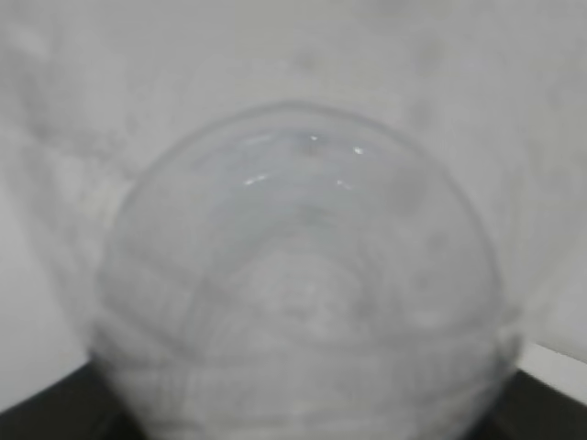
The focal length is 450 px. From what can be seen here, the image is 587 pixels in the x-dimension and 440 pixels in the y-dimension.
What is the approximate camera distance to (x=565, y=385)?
33.9 centimetres

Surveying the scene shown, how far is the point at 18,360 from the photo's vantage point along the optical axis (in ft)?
1.05

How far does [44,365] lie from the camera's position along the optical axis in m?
0.32

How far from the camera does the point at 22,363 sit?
31.9 cm

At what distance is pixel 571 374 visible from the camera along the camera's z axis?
1.141ft

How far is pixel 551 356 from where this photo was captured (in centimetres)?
35.9

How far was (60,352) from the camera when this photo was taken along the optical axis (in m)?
0.33
